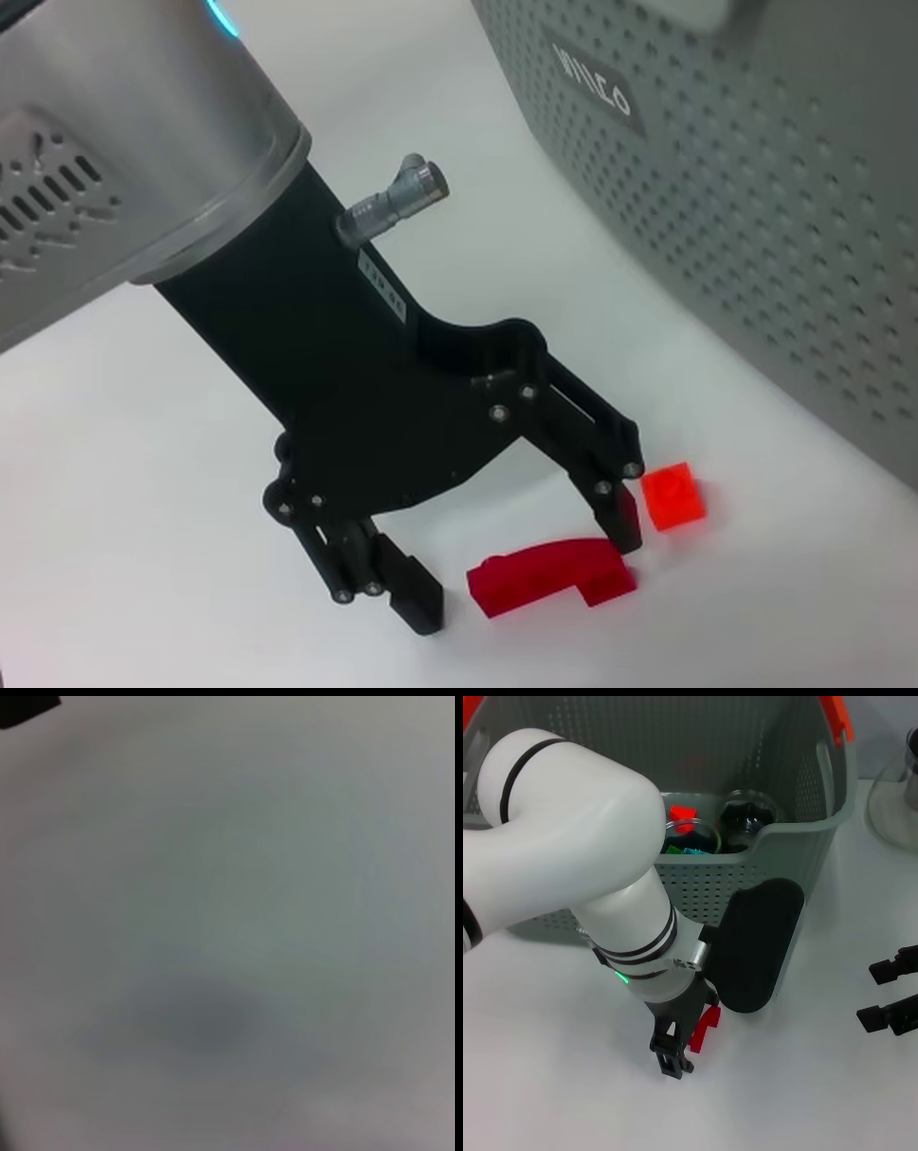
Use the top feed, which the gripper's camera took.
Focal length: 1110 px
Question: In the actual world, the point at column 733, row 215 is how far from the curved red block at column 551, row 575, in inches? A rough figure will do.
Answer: Approximately 5 in.

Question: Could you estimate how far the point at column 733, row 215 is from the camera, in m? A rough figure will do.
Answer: Approximately 0.29 m.

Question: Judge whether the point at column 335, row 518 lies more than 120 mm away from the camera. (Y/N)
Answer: Y.

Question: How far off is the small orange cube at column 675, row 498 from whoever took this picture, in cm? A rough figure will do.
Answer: Approximately 33 cm.

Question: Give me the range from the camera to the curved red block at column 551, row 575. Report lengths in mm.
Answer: Approximately 326 mm.

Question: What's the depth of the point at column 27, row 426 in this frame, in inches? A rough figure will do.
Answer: Approximately 20 in.

